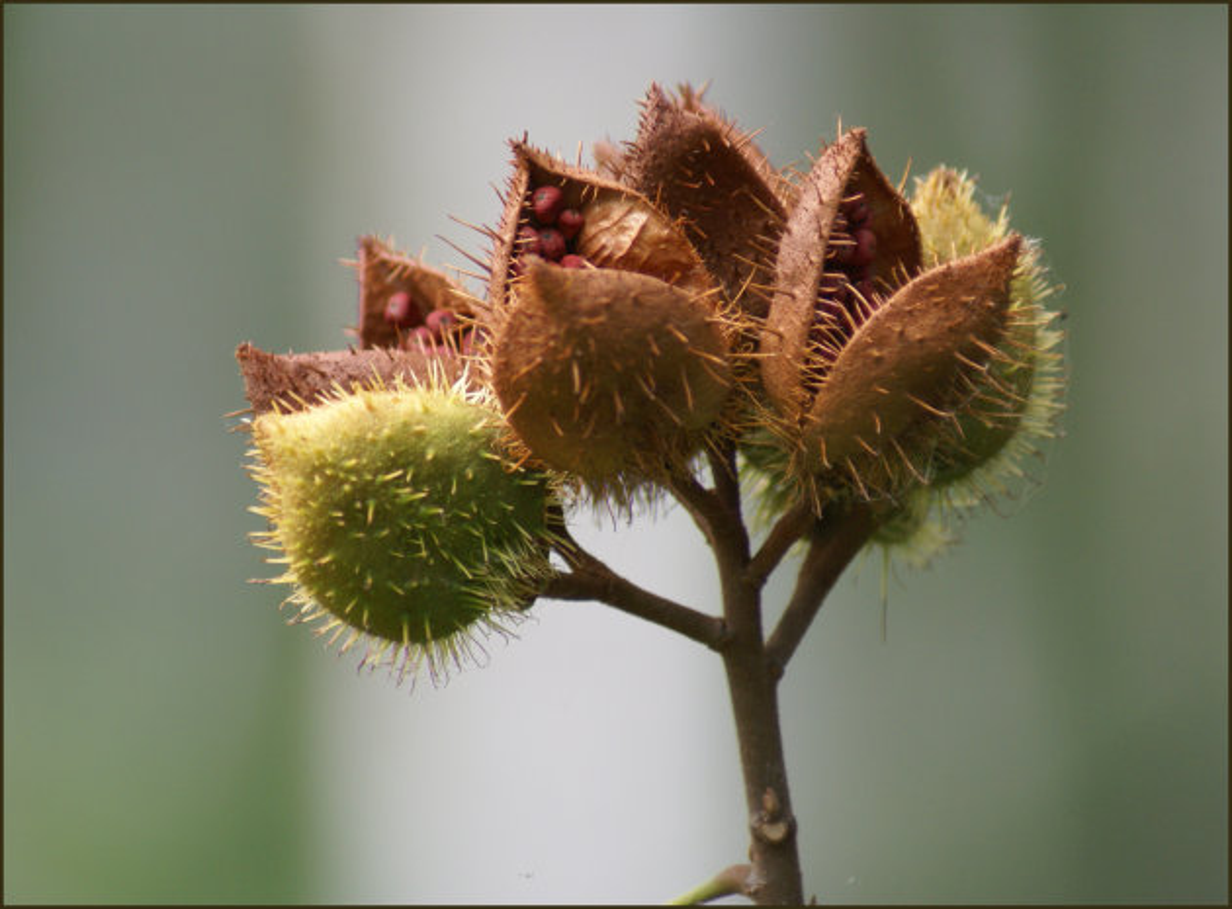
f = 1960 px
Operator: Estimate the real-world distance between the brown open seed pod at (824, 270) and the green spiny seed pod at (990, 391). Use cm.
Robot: I get 3.1 centimeters.
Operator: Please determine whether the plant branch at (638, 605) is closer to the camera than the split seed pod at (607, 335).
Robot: No
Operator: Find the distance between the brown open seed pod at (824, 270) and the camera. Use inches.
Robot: About 9.0 inches.
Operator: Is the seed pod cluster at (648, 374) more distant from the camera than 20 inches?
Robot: No
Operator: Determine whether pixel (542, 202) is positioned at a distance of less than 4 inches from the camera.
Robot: No
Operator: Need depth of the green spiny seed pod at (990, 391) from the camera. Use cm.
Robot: 24.4 centimeters from the camera.
